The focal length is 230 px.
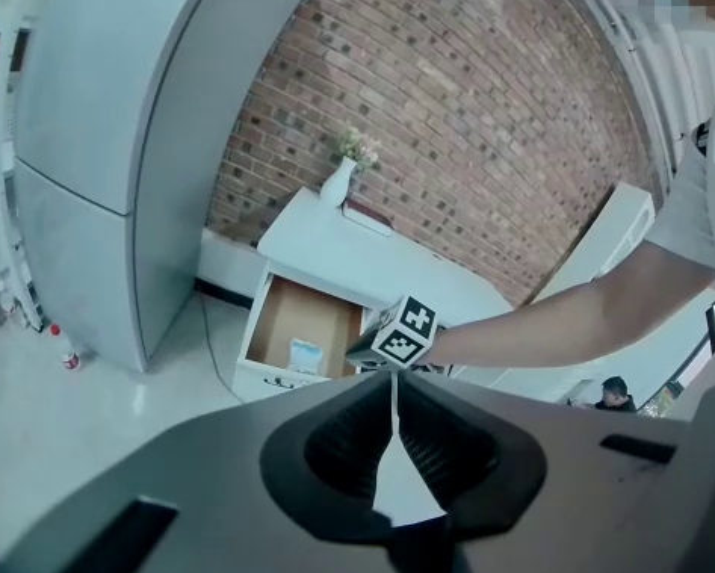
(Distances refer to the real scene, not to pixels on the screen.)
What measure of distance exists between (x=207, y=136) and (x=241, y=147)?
290 mm

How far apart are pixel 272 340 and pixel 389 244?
2.115 feet

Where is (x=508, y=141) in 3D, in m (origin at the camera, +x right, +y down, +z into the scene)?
(0.840, -0.826, 0.959)

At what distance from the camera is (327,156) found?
3.280ft

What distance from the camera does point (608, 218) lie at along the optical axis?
3.621ft

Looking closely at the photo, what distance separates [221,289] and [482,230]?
1706 millimetres

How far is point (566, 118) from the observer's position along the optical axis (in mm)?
831

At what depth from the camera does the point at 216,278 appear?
132.1cm

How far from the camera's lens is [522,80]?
0.740 metres

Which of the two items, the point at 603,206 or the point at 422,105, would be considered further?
the point at 603,206

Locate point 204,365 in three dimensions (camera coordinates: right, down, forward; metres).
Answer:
(-0.759, 0.395, 1.047)

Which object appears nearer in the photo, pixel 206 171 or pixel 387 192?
pixel 206 171

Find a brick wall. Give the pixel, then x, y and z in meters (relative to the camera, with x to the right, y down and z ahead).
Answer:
[454,76], at (0.433, -1.025, 0.772)

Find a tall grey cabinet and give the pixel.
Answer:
[138, 105]

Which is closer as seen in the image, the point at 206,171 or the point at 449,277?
the point at 206,171

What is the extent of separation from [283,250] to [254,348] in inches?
11.67

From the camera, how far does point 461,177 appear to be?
1094 mm

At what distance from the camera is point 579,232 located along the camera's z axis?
4.426 ft

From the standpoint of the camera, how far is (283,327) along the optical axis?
0.723 metres
